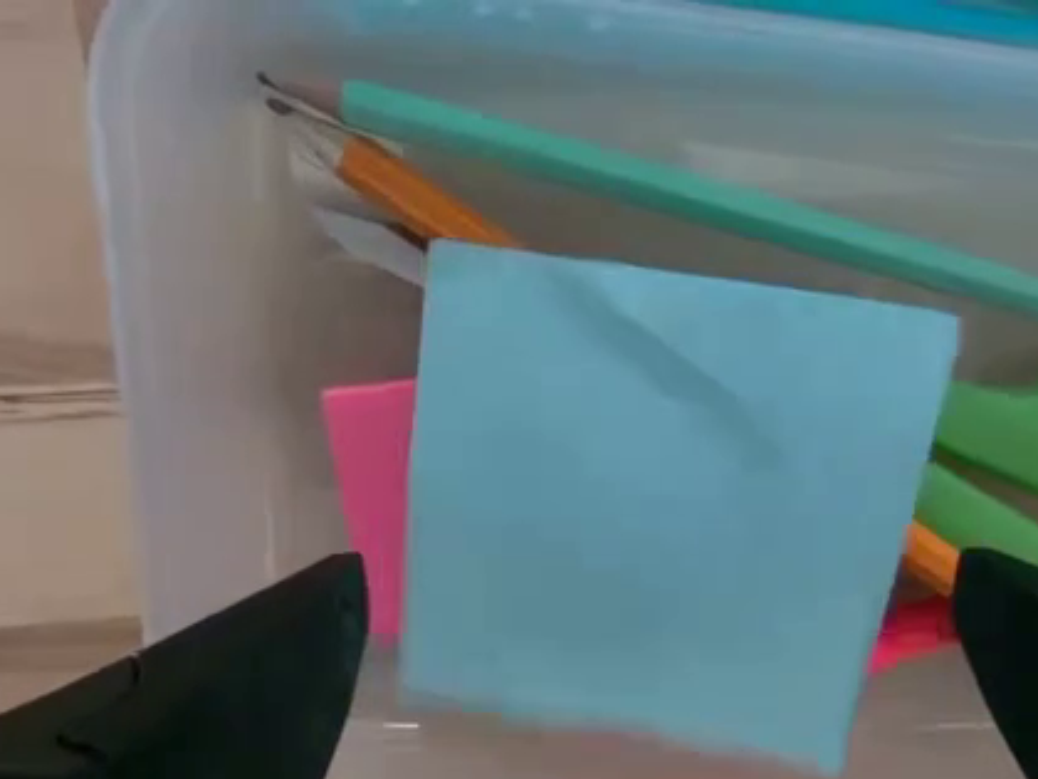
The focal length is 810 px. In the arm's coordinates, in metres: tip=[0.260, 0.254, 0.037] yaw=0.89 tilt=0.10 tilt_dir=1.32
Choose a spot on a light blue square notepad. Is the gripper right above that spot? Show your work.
Light blue square notepad: pixel (670, 443)
Where the gripper would land: (658, 545)
Error right in the picture ≈ 0.002 m
Error up in the picture ≈ 0.016 m
Picture right, in the arm's axes = (cos(yaw), sin(yaw)) = (cos(0.89), sin(0.89)) = (0.629, 0.777)
Picture up, in the arm's axes = (-sin(yaw), cos(yaw)) = (-0.777, 0.629)
Move = error right × picture right + error up × picture up = 0.002 × (0.629, 0.777) + 0.016 × (-0.777, 0.629) = (-0.011, 0.012) m
Goal = tip + move = (0.260, 0.254) + (-0.011, 0.012) = (0.249, 0.266) m
Length of the move = √((-0.011)² + 0.012²) = 0.016 m
Lined up (within 0.02 m)? 0.016 < 0.02, so yes
